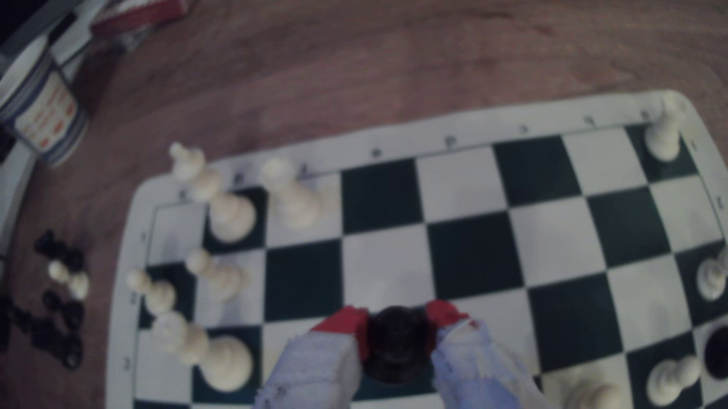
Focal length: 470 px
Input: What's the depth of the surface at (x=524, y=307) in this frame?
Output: About 17.6 centimeters.
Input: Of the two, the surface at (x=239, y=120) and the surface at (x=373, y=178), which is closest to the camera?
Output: Closer: the surface at (x=373, y=178)
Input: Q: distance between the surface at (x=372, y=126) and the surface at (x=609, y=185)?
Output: Around 12.4 centimeters.
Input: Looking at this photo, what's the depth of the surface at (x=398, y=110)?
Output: It's about 24.2 centimeters away.
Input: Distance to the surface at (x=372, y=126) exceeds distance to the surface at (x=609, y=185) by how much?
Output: My estimate is 4.4 centimeters.
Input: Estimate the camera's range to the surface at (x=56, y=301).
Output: Roughly 19.3 centimeters from the viewpoint.
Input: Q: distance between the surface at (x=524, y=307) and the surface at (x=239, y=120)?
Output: I'd say 18.9 centimeters.
